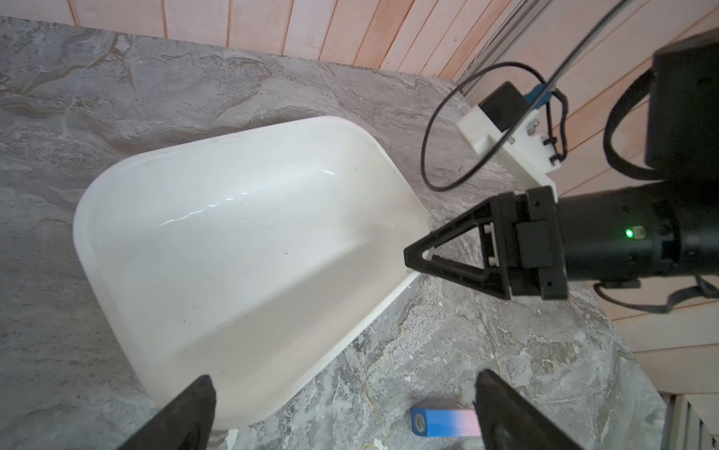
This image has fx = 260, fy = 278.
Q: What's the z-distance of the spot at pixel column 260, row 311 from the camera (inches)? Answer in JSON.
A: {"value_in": 8.2}
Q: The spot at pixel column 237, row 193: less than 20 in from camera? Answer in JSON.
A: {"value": true}
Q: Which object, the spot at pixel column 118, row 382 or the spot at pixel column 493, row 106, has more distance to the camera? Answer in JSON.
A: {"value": "spot at pixel column 493, row 106"}
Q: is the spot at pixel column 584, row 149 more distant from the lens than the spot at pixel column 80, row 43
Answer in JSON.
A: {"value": true}
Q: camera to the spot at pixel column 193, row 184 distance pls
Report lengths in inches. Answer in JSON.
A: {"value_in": 8.3}
